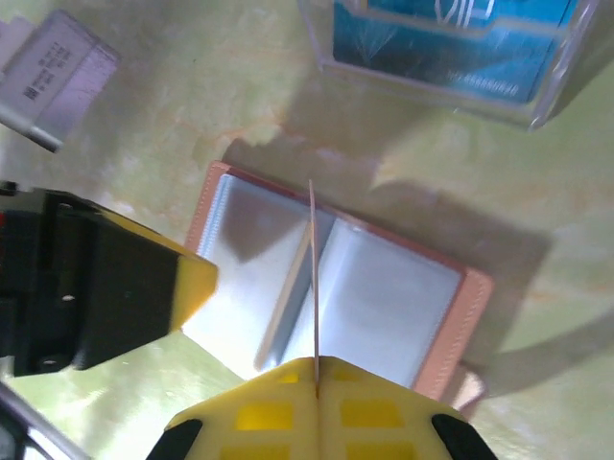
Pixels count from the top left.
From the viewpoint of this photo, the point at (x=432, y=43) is 15 cm away.
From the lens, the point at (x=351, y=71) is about 18 cm away.
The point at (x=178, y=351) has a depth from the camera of 24 cm.
